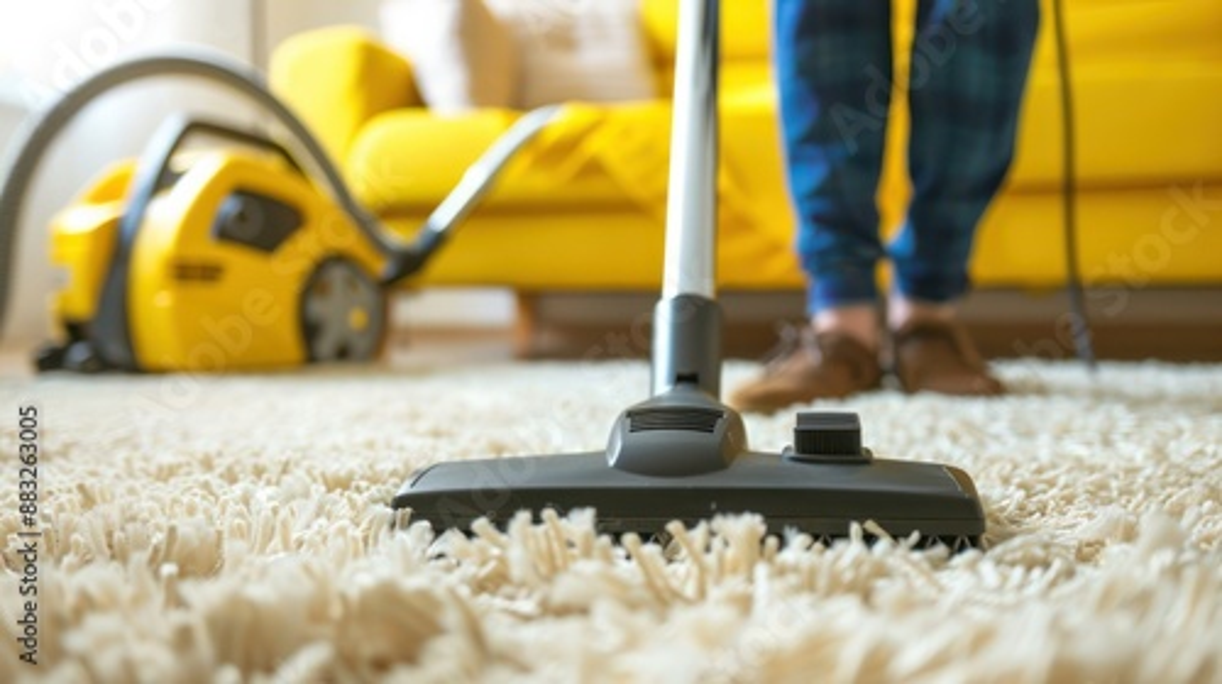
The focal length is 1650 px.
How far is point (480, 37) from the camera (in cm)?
232.1
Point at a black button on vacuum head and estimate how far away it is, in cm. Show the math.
Location: (827, 436)
Opposite edges: (795, 436), (859, 438)
Apparent size = √((859 − 795)² + (438 − 436)²) = 64 px
Physical size ≈ 3.5 cm
Distance = focal length × physical size ÷ apparent size = 1650 × 3.5 ÷ 64 = 90.2 cm
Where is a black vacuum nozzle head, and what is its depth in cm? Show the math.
Location: (709, 480)
Opposite edges: (411, 480), (973, 489)
Apparent size = √((973 − 411)² + (489 − 480)²) = 562 px
Physical size ≈ 30.1 cm
Distance = focal length × physical size ÷ apparent size = 1650 × 30.1 ÷ 562 = 88.4 cm
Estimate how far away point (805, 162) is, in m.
1.402
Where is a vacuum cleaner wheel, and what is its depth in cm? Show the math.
Location: (343, 313)
Opposite edges: (338, 257), (345, 360)
Apparent size = √((345 − 338)² + (360 − 257)²) = 103 px
Physical size ≈ 12.0 cm
Distance = focal length × physical size ÷ apparent size = 1650 × 12.0 ÷ 103 = 192.2 cm
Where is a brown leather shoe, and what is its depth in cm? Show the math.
Location: (812, 374)
Opposite edges: (729, 399), (876, 355)
Apparent size = √((876 − 729)² + (399 − 355)²) = 153 px
Physical size ≈ 12.9 cm
Distance = focal length × physical size ÷ apparent size = 1650 × 12.9 ÷ 153 = 139.1 cm
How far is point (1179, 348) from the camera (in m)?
2.129
